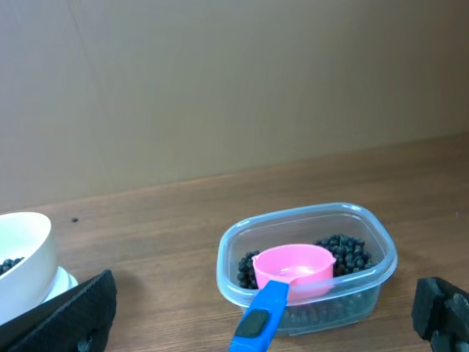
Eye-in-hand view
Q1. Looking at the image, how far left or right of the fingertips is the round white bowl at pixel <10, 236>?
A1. My estimate is 31.8cm to the left.

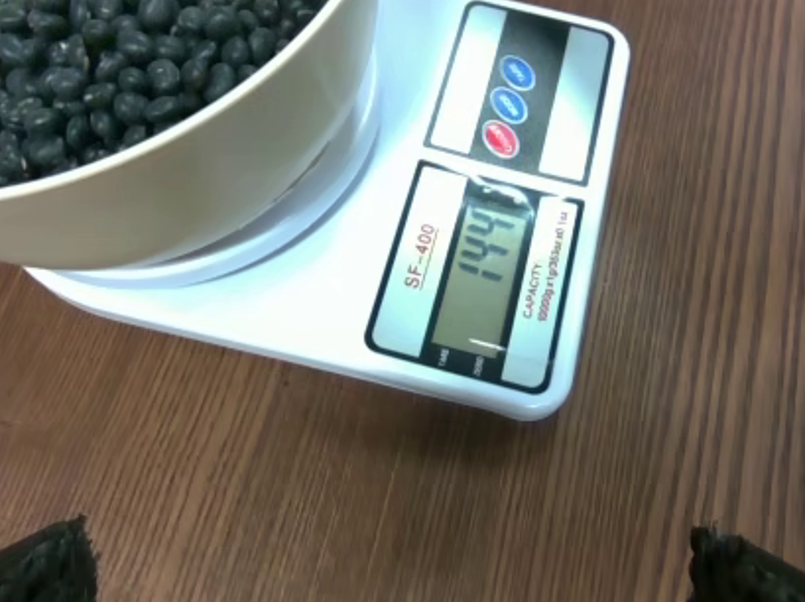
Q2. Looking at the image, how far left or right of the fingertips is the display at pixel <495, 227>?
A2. My estimate is 2.8cm to the right.

